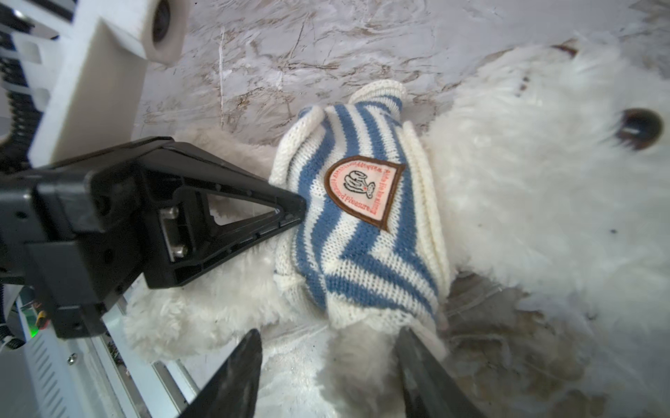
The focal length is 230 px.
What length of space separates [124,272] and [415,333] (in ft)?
0.422

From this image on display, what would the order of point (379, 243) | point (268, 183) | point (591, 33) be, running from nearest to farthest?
point (379, 243)
point (268, 183)
point (591, 33)

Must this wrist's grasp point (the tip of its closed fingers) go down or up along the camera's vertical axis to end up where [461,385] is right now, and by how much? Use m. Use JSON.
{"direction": "down", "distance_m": 0.054}

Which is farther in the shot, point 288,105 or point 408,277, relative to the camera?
point 288,105

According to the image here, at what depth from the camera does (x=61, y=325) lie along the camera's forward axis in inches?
3.69

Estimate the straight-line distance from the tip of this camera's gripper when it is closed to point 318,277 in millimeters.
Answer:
31

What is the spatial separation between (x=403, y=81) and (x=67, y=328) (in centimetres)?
29.6

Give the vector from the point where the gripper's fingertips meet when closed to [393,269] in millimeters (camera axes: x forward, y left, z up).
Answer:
(11, -29, 24)

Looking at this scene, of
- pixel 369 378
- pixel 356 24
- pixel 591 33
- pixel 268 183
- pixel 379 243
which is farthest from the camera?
pixel 356 24

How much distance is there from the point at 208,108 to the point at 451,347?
1.270 feet

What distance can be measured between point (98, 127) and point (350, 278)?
0.132 metres

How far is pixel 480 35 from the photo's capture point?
0.799ft

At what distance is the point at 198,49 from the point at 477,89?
480mm

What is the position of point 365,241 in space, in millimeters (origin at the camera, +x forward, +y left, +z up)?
(112, -17, -16)

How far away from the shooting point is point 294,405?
0.554 feet

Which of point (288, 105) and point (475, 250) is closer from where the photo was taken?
point (475, 250)

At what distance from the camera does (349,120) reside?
0.494 ft

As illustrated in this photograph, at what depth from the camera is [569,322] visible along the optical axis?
0.465 ft

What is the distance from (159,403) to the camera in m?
0.201

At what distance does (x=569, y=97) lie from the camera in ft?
0.319

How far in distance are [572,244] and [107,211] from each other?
187mm

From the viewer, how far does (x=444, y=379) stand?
2.63 inches

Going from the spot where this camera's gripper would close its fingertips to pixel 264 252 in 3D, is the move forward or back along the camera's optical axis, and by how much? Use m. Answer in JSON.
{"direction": "forward", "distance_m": 0.052}

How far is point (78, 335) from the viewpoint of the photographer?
9.7 cm

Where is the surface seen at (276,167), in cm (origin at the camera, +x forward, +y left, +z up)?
(13.6, 3.1, 2.1)

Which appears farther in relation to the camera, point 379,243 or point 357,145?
point 357,145

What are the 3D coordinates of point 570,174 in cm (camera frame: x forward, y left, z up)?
(9.6, -9.8, 1.2)
